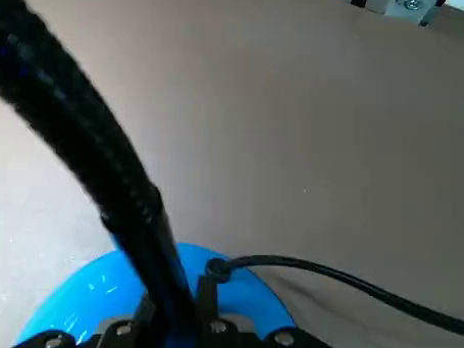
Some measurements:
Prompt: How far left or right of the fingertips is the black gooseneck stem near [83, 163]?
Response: 1.0 cm left

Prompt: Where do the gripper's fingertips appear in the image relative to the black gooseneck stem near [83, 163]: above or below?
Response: below

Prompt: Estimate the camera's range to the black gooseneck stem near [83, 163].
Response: 6.1 cm

